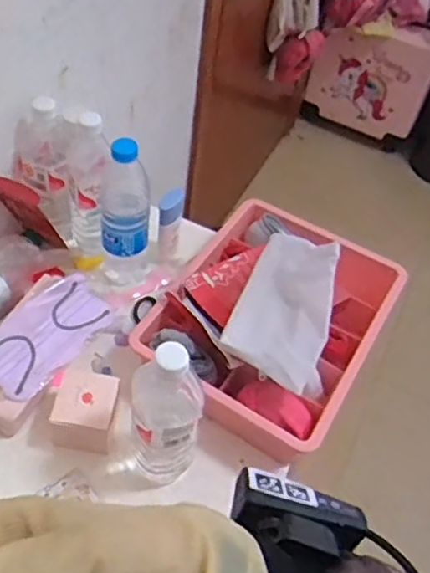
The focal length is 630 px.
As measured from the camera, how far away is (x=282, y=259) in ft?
2.498

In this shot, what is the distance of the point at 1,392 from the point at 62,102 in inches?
15.63

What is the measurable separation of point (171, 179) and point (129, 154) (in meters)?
0.568

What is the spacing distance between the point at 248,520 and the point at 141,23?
2.693ft

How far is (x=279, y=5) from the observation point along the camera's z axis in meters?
1.492

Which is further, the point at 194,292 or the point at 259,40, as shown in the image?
the point at 259,40

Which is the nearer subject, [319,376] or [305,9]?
[319,376]

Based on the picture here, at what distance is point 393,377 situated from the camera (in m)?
1.760

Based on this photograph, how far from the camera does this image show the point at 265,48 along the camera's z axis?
5.224ft

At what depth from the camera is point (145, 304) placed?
2.774ft

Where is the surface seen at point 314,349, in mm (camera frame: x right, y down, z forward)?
(106, 67, 701)

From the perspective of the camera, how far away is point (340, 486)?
1.483 meters

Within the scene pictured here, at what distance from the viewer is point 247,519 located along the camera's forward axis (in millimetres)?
354

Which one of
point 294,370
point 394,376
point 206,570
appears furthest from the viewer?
point 394,376

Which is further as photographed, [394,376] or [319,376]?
[394,376]

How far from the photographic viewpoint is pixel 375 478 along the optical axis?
4.994ft

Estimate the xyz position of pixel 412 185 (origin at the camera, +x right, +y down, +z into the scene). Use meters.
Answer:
(0.669, -0.350, 2.214)

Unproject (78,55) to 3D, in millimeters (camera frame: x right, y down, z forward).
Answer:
(-187, -317, 828)

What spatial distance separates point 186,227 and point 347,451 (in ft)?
2.753

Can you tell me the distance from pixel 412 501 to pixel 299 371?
976 millimetres

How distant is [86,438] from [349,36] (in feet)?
5.728

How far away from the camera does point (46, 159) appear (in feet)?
2.680

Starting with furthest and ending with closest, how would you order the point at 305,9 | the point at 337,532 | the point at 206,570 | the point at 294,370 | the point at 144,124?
the point at 305,9
the point at 144,124
the point at 294,370
the point at 337,532
the point at 206,570
